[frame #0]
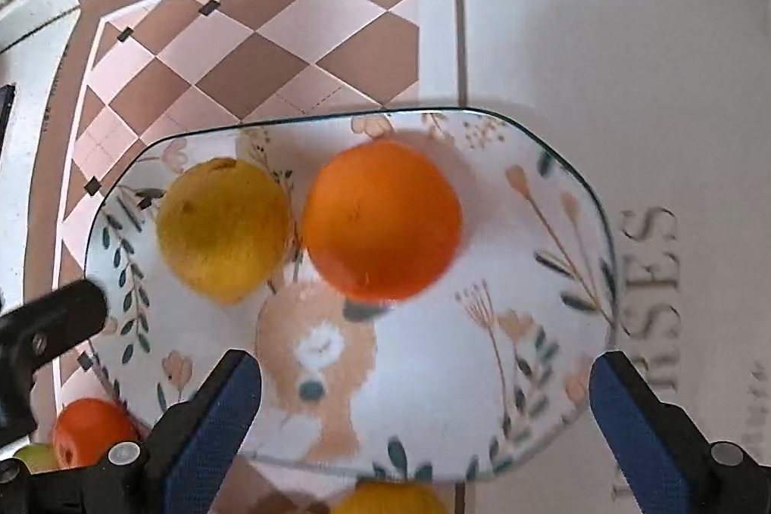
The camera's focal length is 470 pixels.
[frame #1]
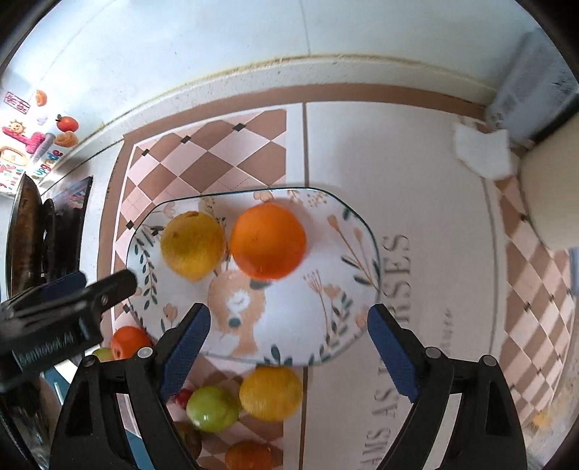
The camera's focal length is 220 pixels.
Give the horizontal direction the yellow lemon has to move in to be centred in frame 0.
right
